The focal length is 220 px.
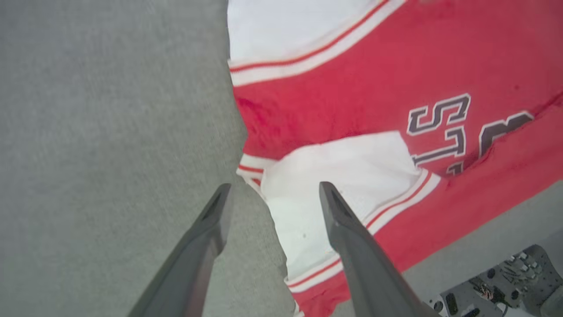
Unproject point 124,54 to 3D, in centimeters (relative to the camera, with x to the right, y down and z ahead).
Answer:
(-13.0, -8.2, 17.6)

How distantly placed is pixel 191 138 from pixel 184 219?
0.068 meters

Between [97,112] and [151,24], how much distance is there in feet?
0.283

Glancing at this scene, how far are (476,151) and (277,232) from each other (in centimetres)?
20.6

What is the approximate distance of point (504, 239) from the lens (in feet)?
0.754

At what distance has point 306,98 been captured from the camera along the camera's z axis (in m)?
0.182

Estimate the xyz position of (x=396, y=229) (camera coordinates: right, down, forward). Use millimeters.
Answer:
(108, 71, 198)

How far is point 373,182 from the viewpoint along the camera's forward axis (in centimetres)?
18.6

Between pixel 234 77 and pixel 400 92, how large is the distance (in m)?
0.146

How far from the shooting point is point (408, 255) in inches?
8.23

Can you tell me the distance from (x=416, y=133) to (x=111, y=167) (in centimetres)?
26.8

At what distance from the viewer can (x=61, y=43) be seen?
0.173m

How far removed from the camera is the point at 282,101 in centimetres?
17.9

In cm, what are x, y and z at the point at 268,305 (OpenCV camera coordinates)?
(-1.1, 14.4, 20.0)

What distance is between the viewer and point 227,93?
18.1 cm

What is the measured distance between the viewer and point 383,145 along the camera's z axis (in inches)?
7.34

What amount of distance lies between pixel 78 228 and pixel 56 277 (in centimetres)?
4.7

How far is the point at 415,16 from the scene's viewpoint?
19.2 centimetres
